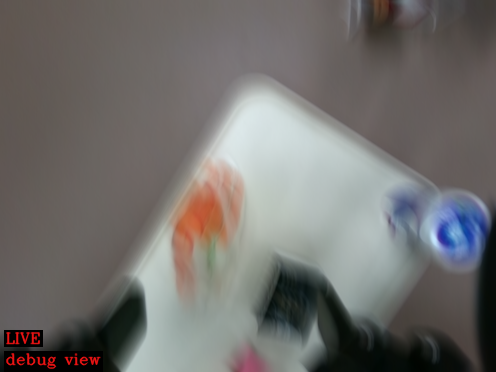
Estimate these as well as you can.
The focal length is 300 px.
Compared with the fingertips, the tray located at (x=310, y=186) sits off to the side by 7 cm right.
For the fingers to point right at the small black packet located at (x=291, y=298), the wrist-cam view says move down.
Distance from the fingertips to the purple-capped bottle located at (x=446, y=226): 20 cm.
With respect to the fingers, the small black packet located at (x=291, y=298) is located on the right.
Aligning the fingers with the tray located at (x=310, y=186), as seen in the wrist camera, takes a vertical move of 3 cm up.
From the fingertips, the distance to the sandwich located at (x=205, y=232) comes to 8 cm.
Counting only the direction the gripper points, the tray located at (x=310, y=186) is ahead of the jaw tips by 18 cm.
